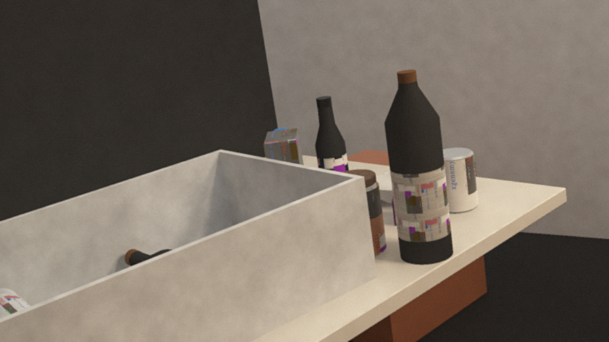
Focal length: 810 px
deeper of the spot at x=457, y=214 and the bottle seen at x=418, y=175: the spot at x=457, y=214
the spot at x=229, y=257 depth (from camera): 1.10 m
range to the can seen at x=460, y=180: 1.49 m
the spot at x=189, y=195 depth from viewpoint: 1.50 m
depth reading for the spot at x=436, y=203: 1.28 m
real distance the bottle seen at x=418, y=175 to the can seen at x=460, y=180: 0.25 m
